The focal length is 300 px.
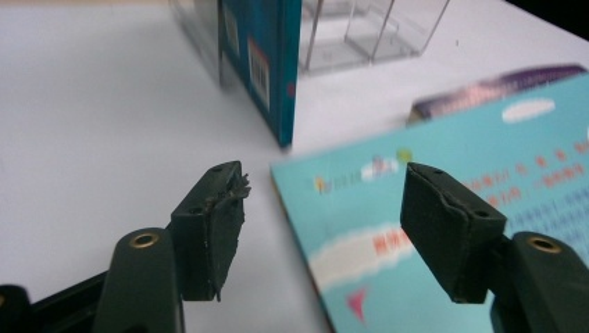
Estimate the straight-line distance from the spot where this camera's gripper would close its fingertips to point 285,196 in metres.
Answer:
0.057

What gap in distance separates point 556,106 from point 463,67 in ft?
0.478

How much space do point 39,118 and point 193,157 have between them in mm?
102

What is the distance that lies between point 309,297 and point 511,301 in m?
0.097

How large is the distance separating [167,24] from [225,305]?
0.273m

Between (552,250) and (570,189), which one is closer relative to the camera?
(552,250)

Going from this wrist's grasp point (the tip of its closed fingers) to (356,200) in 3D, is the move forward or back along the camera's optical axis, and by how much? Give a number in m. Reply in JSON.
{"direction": "forward", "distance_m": 0.052}

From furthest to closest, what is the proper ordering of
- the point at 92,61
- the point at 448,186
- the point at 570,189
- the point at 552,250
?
1. the point at 92,61
2. the point at 570,189
3. the point at 448,186
4. the point at 552,250

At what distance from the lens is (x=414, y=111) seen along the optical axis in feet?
0.766

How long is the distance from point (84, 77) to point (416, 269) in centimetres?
25.7

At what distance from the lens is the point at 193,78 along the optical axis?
0.798 ft

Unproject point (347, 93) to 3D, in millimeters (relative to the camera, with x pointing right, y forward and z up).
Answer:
(46, 264, 64)

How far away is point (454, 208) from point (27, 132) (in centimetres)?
23.1

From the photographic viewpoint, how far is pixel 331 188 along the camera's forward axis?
0.560ft

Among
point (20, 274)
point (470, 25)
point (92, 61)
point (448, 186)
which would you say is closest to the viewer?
point (448, 186)

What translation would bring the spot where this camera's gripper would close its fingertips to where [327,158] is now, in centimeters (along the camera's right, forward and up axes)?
(1.0, 6.9, 1.2)

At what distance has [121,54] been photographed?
24.9cm

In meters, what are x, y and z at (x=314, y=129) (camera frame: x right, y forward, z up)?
(0.015, 0.226, 0.028)

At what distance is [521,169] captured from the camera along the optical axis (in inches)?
7.02

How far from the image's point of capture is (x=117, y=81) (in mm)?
226

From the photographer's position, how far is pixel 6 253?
136mm

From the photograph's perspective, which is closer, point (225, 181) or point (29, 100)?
point (225, 181)

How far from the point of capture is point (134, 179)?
0.565 ft

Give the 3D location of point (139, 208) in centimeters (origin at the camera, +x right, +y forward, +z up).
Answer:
(-8.3, 16.1, -2.2)

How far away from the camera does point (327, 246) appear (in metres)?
0.150

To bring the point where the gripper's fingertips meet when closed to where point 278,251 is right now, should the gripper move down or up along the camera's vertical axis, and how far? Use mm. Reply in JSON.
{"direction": "down", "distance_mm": 37}

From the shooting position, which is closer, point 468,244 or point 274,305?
point 468,244
